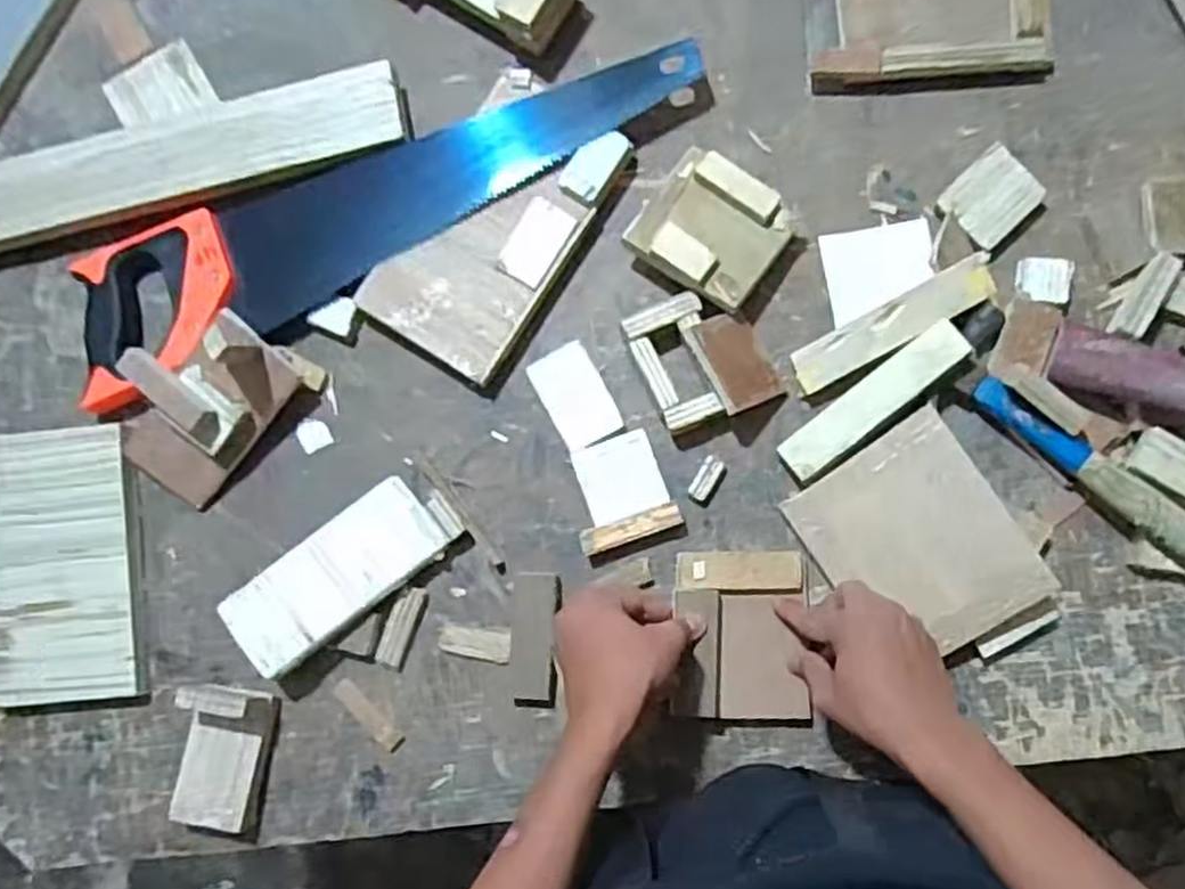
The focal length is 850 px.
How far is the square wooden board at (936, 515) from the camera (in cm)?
62.2
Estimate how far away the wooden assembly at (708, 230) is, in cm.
64.1
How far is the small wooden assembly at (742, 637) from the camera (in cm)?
63.5
